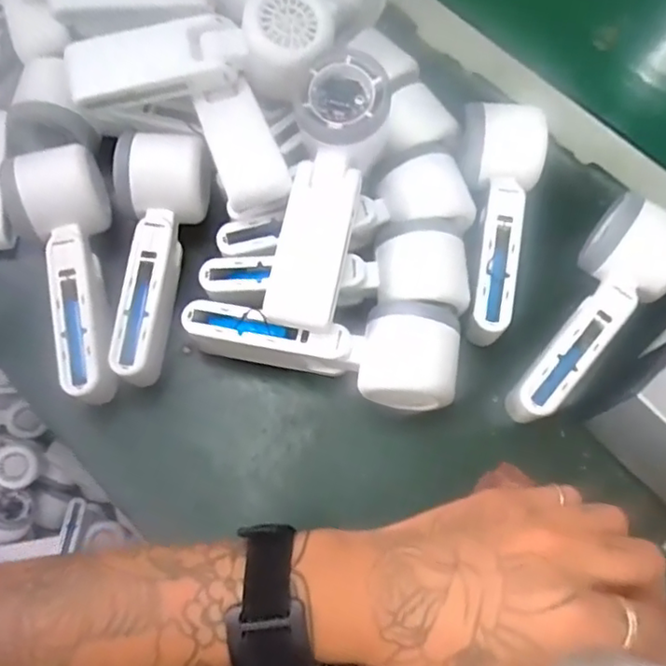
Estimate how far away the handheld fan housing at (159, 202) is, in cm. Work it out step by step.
Edges: (159, 133), (152, 385)
Actual size ≈ 16.0 cm
Size in pixels = √((159 - 152)² + (385 - 133)²) = 252 px
Focal length ≈ 620 px
Depth = focal length · actual size / size in pixels = 620 · 16.0 / 252 = 39.4 cm
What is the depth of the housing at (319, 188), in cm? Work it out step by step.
Edges: (353, 49), (306, 329)
Actual size ≈ 17.5 cm
Size in pixels = √((353 - 306)² + (329 - 49)²) = 284 px
Depth = focal length · actual size / size in pixels = 620 · 17.5 / 284 = 38.2 cm
